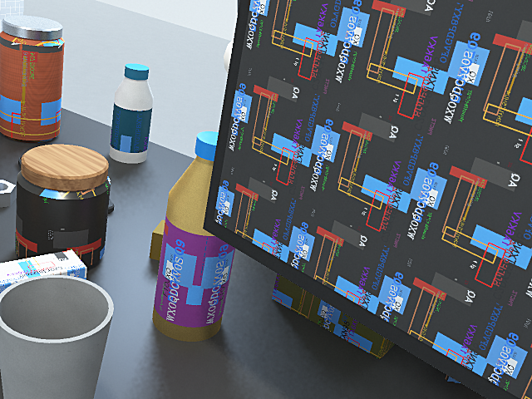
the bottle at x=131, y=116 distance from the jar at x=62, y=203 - 284 mm.
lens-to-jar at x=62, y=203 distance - 564 mm.
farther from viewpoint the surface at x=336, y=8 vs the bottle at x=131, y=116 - The bottle at x=131, y=116.
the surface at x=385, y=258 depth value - 372 mm.
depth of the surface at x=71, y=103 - 3384 mm.
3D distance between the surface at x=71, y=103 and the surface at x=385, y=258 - 3246 mm.
